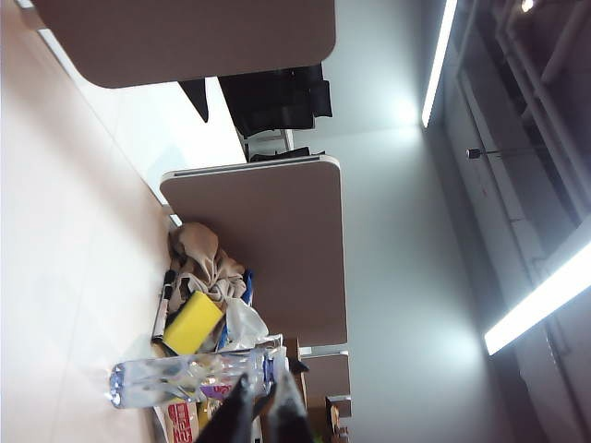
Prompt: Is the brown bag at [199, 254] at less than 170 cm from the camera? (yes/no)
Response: Yes.

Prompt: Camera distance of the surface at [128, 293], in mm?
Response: 630 mm.

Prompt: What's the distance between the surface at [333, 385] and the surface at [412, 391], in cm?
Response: 266.2 cm.

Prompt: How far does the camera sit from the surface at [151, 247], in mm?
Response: 730 mm.

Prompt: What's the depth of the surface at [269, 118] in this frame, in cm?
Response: 345.9 cm.

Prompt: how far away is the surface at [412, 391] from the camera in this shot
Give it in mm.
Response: 4529 mm.

